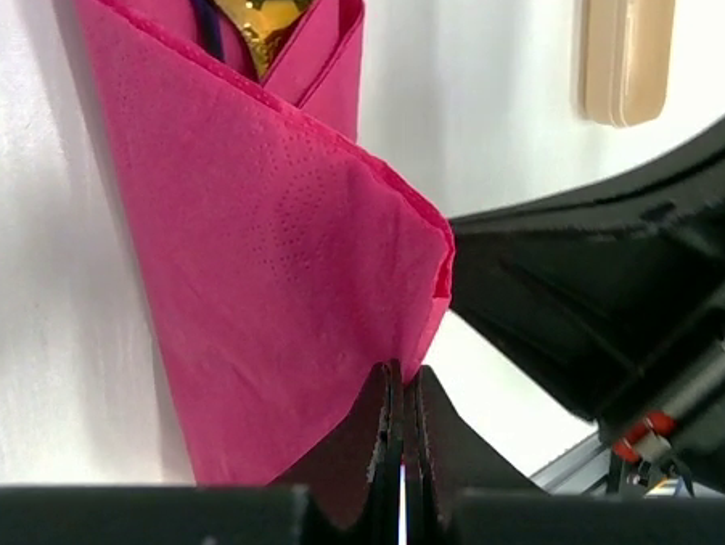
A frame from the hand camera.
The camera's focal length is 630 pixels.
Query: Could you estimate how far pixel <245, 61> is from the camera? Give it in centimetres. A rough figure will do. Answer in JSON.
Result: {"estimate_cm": 18}
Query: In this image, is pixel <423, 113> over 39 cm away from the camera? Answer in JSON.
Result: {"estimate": false}
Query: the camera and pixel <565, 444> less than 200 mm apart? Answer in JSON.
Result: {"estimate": false}
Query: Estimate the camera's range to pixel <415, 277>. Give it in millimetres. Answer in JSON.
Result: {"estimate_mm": 132}
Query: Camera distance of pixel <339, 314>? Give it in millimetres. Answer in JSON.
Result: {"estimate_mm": 147}
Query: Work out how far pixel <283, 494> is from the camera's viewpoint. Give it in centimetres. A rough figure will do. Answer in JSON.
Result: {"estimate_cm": 3}
